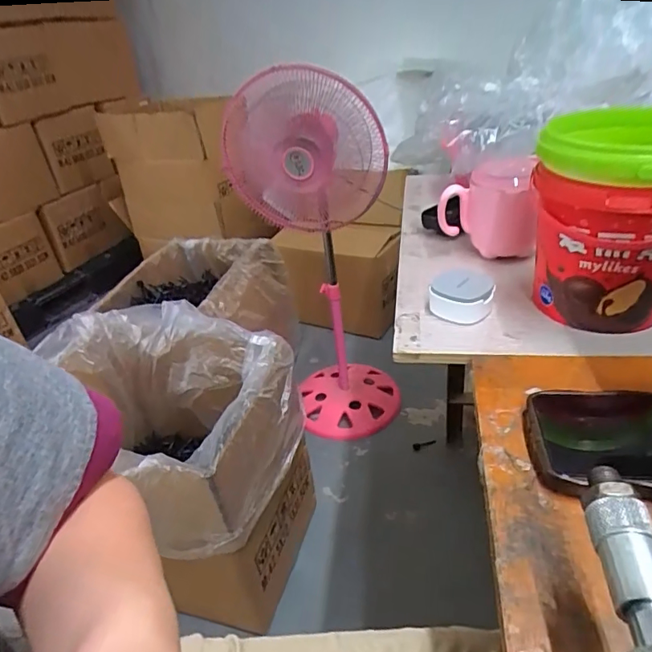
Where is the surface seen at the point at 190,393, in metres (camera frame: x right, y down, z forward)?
(-0.259, 0.128, 0.951)

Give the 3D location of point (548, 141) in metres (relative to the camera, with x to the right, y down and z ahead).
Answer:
(0.169, -0.141, 0.380)

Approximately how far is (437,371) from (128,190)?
1.320 m

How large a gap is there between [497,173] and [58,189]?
87.23 inches

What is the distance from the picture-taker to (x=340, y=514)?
1.139 meters

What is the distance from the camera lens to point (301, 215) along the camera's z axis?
1.111m

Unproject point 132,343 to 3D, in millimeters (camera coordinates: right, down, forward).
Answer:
(-378, 34, 970)

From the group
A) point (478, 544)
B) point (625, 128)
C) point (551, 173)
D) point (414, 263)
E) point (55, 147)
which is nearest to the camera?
point (551, 173)

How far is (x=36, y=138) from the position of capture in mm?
2103

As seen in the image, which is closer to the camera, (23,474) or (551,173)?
(23,474)

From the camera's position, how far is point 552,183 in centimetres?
38.3

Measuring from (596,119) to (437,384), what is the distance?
121.7 centimetres

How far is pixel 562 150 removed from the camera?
1.211 ft

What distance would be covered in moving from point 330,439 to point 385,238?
0.651 meters

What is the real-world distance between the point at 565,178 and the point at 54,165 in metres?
2.332

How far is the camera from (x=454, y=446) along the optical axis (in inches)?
49.26

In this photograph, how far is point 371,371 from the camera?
57.89 inches

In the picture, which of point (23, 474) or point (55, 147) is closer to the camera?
point (23, 474)

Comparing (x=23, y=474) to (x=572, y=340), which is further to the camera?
(x=572, y=340)

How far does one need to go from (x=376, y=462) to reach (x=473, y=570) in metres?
0.332

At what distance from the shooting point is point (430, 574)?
1.025 metres

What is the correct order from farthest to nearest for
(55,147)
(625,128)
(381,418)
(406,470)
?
1. (55,147)
2. (381,418)
3. (406,470)
4. (625,128)

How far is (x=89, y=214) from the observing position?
229.5 cm
